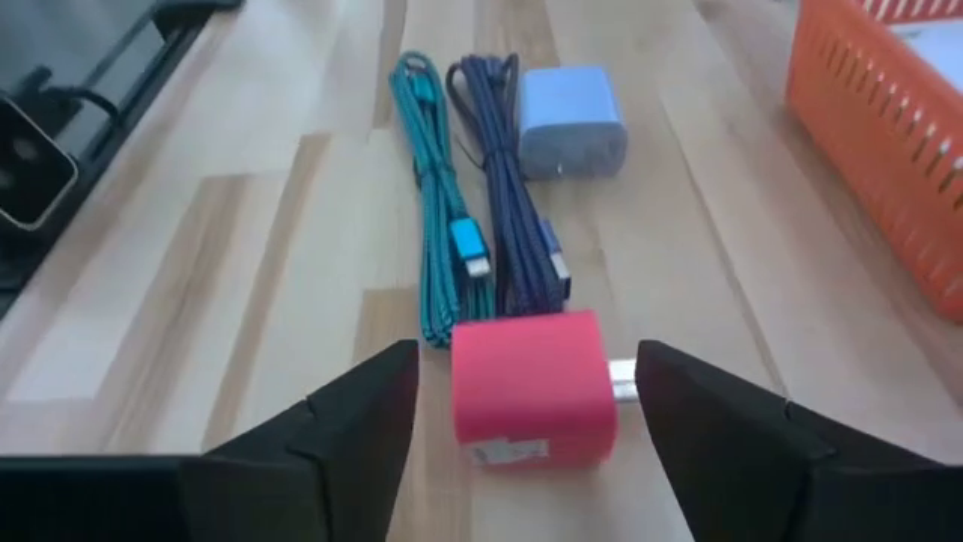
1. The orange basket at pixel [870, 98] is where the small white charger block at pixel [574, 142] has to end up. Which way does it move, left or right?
right
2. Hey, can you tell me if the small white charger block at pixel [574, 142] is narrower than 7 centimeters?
yes
